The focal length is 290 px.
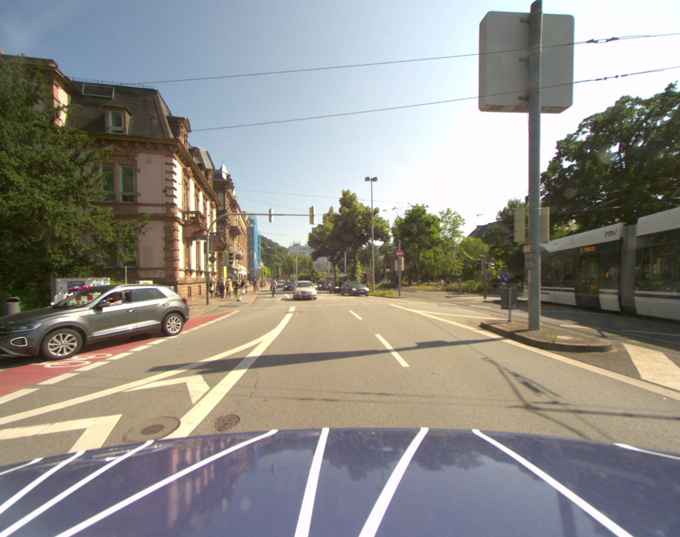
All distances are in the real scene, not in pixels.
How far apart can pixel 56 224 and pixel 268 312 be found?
9.01 metres

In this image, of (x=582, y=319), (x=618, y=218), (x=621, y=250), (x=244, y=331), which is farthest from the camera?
(x=618, y=218)

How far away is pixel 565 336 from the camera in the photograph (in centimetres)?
894

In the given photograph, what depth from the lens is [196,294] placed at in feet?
73.3

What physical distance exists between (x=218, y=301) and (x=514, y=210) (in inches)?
2380

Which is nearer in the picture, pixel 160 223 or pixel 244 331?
pixel 244 331

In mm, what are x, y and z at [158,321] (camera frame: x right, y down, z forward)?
(-4987, 1467, 7698)

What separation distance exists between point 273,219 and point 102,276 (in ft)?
35.1

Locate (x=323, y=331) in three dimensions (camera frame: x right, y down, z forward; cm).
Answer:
(-61, 224, 1019)

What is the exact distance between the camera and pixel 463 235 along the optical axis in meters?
72.8

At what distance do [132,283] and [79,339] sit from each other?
502 inches

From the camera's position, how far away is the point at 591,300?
1366 centimetres

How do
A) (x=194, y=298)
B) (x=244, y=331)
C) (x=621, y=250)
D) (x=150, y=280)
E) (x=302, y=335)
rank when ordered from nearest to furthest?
(x=302, y=335) < (x=244, y=331) < (x=621, y=250) < (x=150, y=280) < (x=194, y=298)

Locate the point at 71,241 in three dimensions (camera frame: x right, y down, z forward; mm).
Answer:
(-10233, -1023, 10677)

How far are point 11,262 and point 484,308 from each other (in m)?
22.1

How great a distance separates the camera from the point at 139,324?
23.9 feet

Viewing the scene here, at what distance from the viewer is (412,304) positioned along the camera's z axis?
21588 millimetres

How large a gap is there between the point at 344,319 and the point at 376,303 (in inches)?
394

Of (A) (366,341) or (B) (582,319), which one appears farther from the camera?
(B) (582,319)

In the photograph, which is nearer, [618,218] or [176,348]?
[176,348]

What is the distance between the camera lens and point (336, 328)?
10722 millimetres

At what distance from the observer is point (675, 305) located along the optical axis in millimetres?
9242

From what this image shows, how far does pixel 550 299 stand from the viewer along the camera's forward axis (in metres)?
16.9
